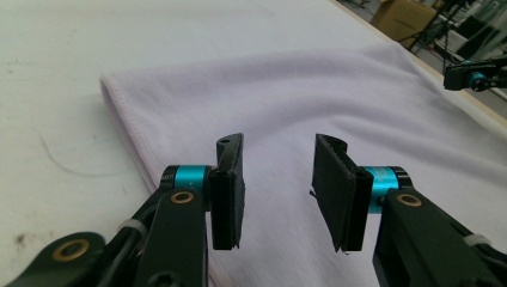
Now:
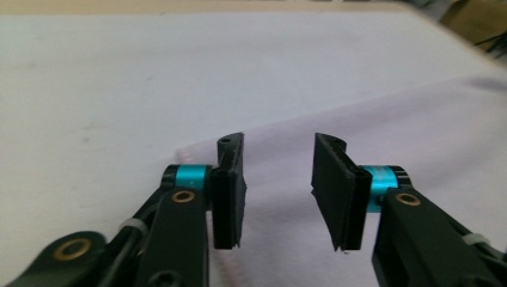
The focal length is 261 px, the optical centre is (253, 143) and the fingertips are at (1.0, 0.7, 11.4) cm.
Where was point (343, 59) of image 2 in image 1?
[260, 27]
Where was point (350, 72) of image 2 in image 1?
[265, 37]
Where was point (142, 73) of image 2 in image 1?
[68, 26]
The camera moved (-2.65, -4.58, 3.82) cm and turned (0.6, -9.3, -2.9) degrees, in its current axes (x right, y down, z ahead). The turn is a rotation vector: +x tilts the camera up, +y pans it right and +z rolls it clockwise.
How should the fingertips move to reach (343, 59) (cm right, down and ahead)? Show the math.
Same point in image 1: (260, 27)
Lens distortion: small
Corrected for the turn = (260, 27) rotated by (-0.6, 9.3, 2.9) degrees = (309, 30)
Shift in x = 309 − 343 = -34 px
Pixels from centre = 309 − 253 = 56 px
Depth = (focal length × move right − pixels from centre × move ahead) / shift = (261 × (-2.65) − 56 × 3.82) / (-34) = (-691.65 − 213.92) / (-34) = -905.57 / (-34) = 26.6 cm
Right of the camera = (x − centre x) × depth / focal length = (343 − 253) × 26.6 / 261 = 9.2 cm
Down from the camera = (y − centre y) × depth / focal length = (59 − 143) × 26.6 / 261 = -8.6 cm
From the fingertips = (right, down, depth) − fingertips = (9.2, -8.6, 26.6) − (1.0, 0.7, 11.4) = (8.2, -9.3, 15.2) cm
Is that point where the fingertips would close? no
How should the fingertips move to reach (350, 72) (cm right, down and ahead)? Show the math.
Same point in image 1: (265, 37)
Lens distortion: small
Corrected for the turn = (265, 37) rotated by (-0.6, 9.3, 2.9) degrees = (313, 40)
Shift in x = 313 − 350 = -37 px
Pixels from centre = 313 − 253 = 60 px
Depth = (focal length × move right − pixels from centre × move ahead) / shift = (261 × (-2.65) − 60 × 3.82) / (-37) = (-691.65 − 229.2) / (-37) = -920.85 / (-37) = 24.9 cm
Right of the camera = (x − centre x) × depth / focal length = (350 − 253) × 24.9 / 261 = 9.3 cm
Down from the camera = (y − centre y) × depth / focal length = (72 − 143) × 24.9 / 261 = -6.8 cm
From the fingertips = (right, down, depth) − fingertips = (9.3, -6.8, 24.9) − (1.0, 0.7, 11.4) = (8.3, -7.5, 13.5) cm
Is that point where the fingertips would close? no
